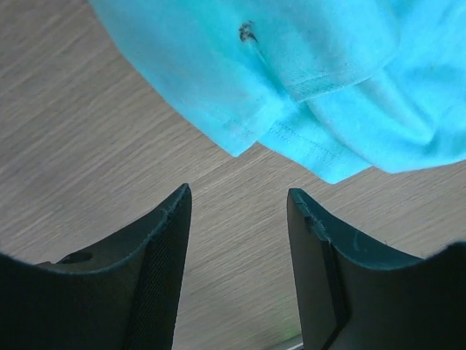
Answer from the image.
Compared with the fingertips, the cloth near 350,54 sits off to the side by 4.6 centimetres right.
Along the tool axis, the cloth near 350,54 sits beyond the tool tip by 4.0 centimetres.
